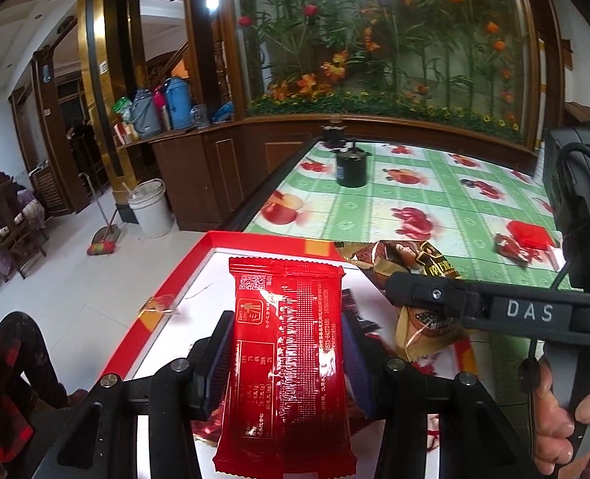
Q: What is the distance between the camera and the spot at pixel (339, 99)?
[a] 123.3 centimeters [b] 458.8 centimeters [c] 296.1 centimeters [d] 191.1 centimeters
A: a
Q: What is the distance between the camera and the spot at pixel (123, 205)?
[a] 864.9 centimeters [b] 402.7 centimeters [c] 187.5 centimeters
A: c
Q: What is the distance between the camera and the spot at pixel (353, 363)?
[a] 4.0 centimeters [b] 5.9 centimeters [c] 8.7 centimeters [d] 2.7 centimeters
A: c
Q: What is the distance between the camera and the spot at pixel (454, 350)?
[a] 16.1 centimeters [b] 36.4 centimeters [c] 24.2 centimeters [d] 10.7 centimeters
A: a
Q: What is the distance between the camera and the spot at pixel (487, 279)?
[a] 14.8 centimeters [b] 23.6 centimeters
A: b
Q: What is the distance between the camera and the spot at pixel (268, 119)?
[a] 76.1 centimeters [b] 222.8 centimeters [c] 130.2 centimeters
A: c
